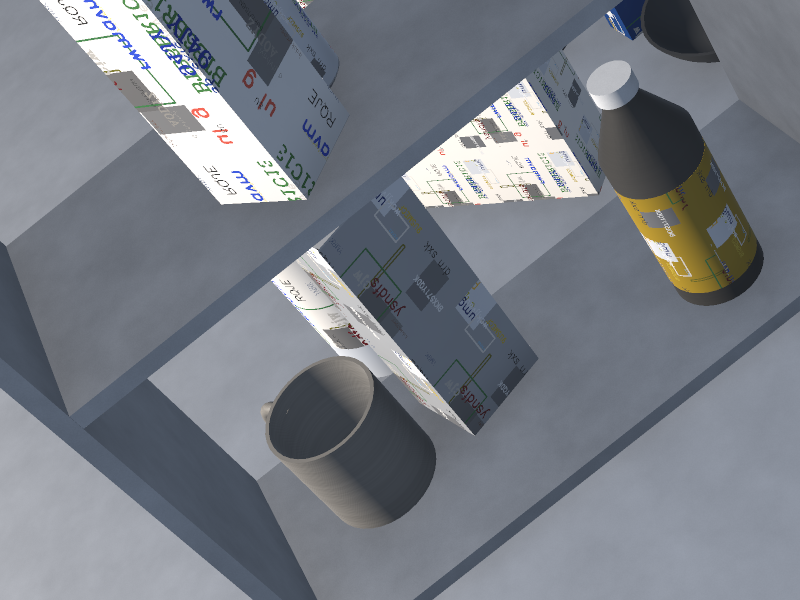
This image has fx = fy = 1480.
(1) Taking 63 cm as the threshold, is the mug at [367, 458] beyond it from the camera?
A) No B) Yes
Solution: B
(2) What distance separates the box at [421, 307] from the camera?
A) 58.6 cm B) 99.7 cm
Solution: B
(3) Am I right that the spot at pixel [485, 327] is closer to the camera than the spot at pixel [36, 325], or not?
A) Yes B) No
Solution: B
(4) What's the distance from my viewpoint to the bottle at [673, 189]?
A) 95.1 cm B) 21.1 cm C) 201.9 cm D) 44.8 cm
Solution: A
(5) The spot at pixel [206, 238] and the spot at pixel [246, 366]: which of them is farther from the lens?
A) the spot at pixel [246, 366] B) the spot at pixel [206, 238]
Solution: A
